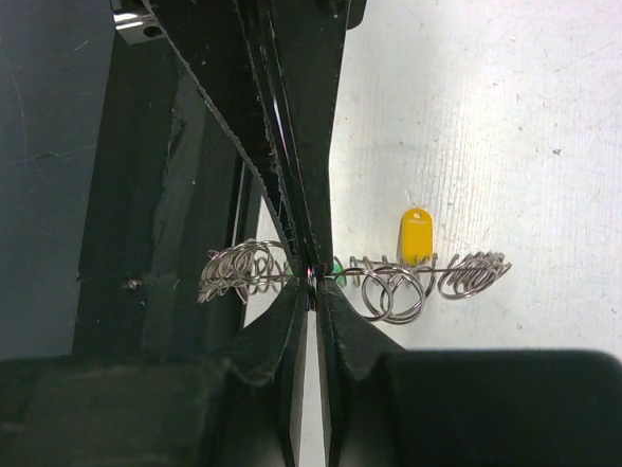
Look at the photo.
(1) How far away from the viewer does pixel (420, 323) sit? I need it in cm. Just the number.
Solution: 30.9
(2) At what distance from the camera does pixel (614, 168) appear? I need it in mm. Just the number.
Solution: 293
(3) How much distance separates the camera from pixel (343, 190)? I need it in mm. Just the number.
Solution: 329
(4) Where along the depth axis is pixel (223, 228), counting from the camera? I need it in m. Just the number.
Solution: 0.347
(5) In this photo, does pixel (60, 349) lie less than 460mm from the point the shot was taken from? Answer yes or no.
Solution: Yes.
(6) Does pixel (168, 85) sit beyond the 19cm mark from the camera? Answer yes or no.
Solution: Yes.
